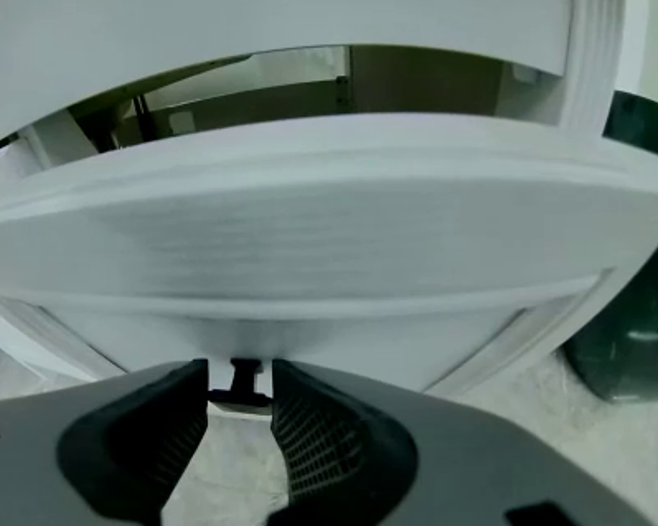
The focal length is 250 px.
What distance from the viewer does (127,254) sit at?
0.185 ft

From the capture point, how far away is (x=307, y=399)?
0.09 metres

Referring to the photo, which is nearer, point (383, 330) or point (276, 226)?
point (276, 226)

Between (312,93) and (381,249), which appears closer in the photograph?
(381,249)

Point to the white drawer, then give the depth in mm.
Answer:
(297, 243), 64 mm

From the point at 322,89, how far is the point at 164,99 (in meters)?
0.34

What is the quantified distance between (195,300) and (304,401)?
0.180 ft

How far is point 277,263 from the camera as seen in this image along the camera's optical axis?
68 millimetres

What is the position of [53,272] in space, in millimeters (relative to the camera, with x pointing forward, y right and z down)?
(55, -98, 7)

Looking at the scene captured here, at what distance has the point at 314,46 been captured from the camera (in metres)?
0.07

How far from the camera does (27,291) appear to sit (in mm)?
58

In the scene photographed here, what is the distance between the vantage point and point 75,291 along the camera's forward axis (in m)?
0.06

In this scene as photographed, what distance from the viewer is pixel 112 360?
98 millimetres

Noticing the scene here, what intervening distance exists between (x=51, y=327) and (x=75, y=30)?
0.459 feet

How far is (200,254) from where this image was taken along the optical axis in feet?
0.20

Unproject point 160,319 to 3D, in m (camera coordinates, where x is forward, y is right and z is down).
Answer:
(0.082, -0.064, 0.024)

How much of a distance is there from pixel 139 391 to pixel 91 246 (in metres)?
0.05

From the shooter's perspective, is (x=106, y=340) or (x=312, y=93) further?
(x=312, y=93)
